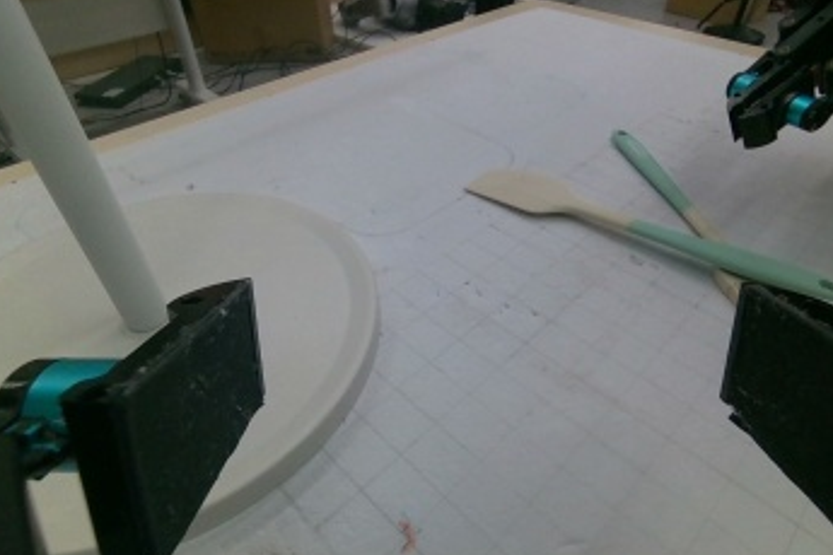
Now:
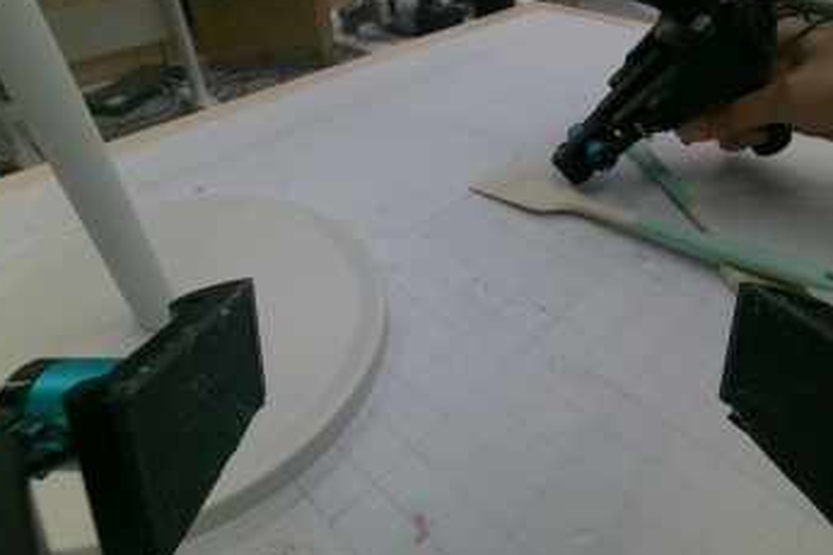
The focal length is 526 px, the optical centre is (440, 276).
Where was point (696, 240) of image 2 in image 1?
[691, 245]
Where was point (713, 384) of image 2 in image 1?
[707, 391]
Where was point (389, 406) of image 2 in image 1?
[378, 411]
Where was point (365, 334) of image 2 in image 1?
[355, 337]
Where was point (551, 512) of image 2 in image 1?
[539, 522]
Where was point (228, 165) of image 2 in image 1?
[221, 162]
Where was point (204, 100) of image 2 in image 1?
[201, 93]
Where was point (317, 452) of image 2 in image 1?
[304, 457]
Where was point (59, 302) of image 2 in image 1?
[45, 301]
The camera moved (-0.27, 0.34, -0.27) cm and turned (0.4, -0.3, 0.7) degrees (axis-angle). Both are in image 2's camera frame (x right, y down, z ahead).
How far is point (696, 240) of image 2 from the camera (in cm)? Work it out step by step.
Same point in image 1: (691, 245)
Lens distortion: small
Corrected for the turn = (691, 245) rotated by (-0.4, 0.3, -0.7) degrees = (694, 246)
Parallax in y = 246 - 240 = 6 px, too small to triangulate
Estimated depth: about 27.9 cm
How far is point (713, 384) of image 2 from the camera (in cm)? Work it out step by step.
Same point in image 1: (707, 391)
Lens distortion: small
Corrected for the turn = (707, 391) rotated by (-0.4, 0.3, -0.7) degrees = (712, 392)
Parallax in y = 392 - 384 = 8 px, too small to triangulate
Estimated depth: about 22.4 cm
